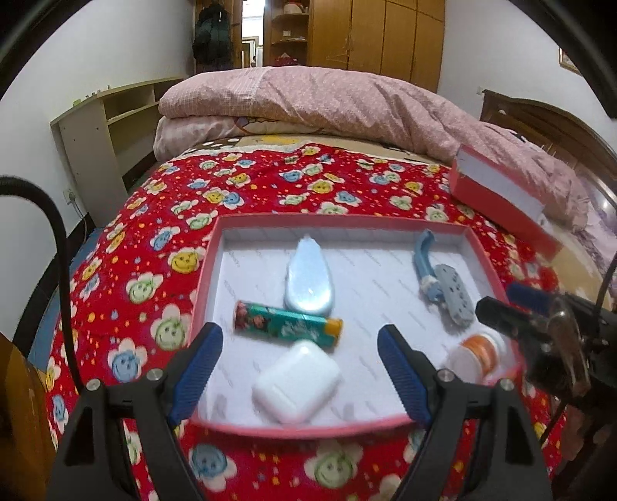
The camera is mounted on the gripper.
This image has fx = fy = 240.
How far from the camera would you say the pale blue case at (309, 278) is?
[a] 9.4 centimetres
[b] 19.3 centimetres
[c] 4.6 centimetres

b

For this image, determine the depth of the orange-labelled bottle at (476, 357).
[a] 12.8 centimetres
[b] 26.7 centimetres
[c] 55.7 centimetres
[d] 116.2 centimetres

a

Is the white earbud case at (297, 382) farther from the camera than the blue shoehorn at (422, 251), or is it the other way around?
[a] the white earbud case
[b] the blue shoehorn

b

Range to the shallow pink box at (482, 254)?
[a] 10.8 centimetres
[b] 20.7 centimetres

b

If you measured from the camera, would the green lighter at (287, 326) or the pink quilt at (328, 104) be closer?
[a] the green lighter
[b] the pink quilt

a

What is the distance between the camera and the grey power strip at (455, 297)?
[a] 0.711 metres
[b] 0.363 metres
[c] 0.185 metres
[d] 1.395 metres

c

